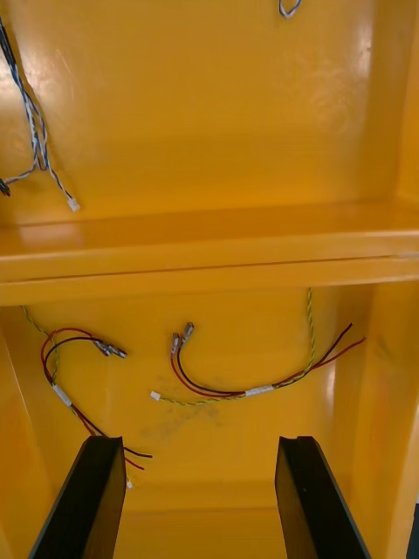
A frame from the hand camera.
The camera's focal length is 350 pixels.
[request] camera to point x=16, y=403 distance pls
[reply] Around 29.7 cm
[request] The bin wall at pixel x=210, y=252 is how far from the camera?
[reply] Around 18.9 cm
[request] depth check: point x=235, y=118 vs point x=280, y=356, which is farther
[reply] Point x=280, y=356
